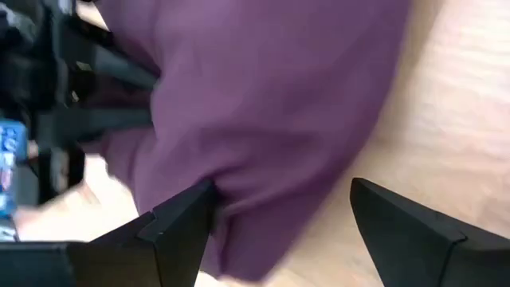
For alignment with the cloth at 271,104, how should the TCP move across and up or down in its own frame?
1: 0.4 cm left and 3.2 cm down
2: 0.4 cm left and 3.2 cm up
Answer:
2
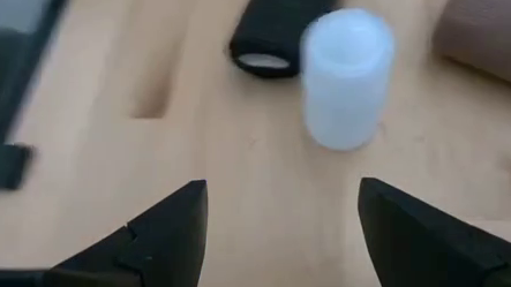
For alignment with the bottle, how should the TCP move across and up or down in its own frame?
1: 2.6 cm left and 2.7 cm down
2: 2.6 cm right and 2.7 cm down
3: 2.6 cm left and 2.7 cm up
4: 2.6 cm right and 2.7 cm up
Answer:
4
